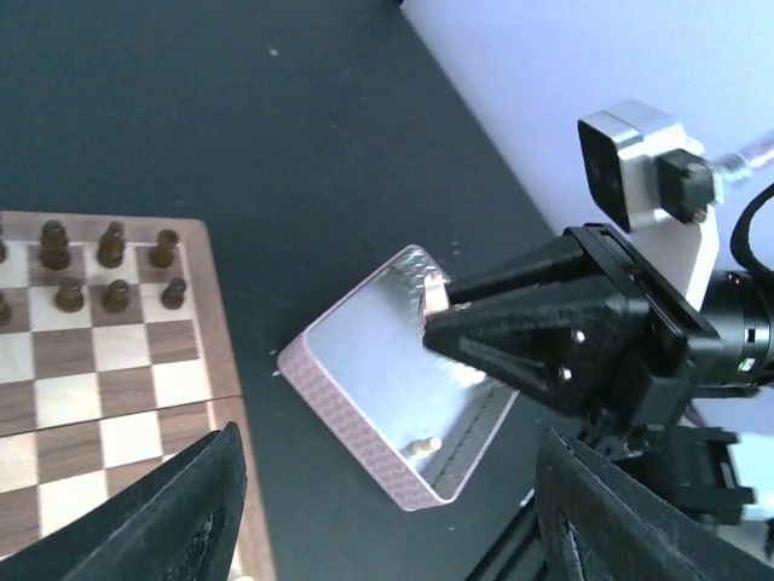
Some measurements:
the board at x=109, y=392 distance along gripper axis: 6.1 inches
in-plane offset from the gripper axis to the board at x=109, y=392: 6.8 inches to the left and 4.1 inches down
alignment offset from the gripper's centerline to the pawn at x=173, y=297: 5.8 inches to the left and 2.7 inches down
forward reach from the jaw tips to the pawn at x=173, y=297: 8.3 inches
